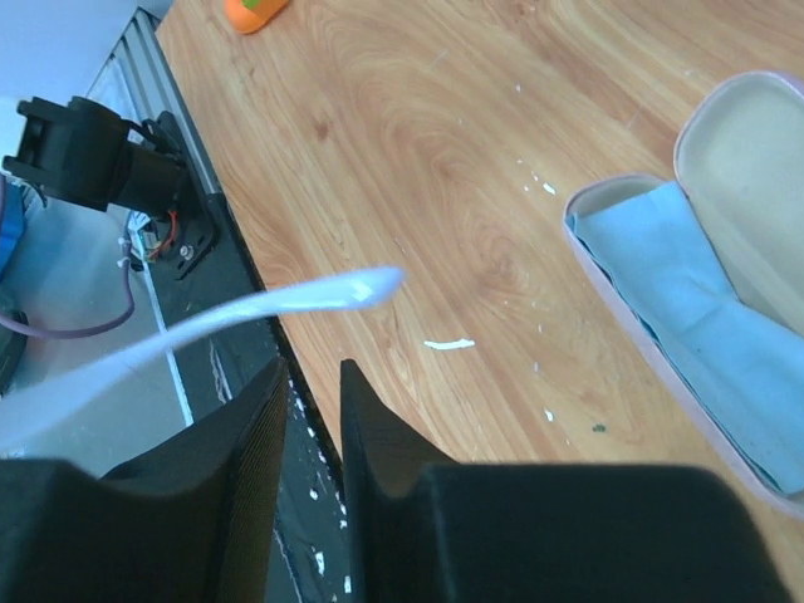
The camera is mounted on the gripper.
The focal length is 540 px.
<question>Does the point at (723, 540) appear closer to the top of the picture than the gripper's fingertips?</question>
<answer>No.</answer>
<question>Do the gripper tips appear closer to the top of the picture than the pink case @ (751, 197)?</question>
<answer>No.</answer>
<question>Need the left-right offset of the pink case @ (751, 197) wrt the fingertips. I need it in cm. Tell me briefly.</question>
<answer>Just about 19 cm to the right.</answer>
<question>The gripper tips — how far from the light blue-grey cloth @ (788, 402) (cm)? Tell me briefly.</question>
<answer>20 cm in a straight line.</answer>
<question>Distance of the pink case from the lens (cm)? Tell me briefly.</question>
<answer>Around 23 cm.</answer>
